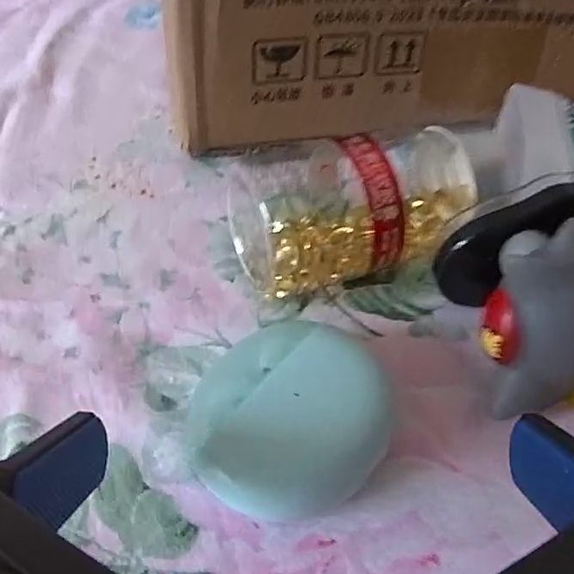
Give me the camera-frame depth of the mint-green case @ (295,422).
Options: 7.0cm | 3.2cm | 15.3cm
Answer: 15.3cm
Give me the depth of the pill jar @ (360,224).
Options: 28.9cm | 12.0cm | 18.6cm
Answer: 18.6cm
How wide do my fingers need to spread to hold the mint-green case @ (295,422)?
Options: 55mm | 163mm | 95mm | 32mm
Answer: 55mm
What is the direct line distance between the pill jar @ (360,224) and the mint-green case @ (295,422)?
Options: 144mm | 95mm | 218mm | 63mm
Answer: 63mm
